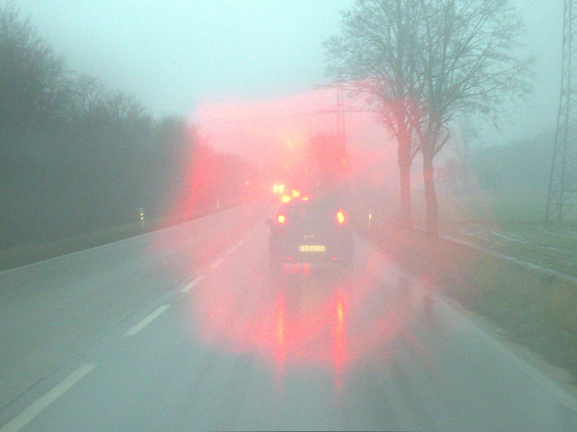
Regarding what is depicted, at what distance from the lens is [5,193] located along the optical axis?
4501 cm

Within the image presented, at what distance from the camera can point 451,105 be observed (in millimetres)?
43838

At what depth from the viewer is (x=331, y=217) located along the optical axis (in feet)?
75.7

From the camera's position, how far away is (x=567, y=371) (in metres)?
11.2

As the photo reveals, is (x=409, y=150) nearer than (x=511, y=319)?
No

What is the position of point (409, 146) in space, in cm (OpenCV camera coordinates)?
(571, -328, 5848)

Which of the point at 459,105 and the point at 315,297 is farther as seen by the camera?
the point at 459,105

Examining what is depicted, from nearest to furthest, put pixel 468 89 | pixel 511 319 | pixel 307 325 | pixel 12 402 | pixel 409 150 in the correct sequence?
pixel 12 402 < pixel 511 319 < pixel 307 325 < pixel 468 89 < pixel 409 150

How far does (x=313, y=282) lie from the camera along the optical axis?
2299 centimetres

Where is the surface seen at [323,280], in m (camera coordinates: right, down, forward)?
(0.65, 1.19, 23.02)

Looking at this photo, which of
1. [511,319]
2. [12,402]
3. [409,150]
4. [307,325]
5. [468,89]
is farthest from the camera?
[409,150]

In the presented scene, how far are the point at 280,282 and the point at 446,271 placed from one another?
124 inches

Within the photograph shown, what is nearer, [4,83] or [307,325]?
[307,325]

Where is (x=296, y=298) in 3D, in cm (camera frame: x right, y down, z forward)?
(15, 154, 2295)

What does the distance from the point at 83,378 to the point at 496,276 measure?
1125 centimetres

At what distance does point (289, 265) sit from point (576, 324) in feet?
30.6

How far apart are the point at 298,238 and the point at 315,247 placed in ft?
1.17

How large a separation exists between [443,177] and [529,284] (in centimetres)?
2433

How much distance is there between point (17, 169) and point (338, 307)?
1053 inches

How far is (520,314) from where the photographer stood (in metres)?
15.5

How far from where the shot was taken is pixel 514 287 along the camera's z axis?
17.6 meters

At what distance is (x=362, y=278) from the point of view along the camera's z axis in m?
22.9

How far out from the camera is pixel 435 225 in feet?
143
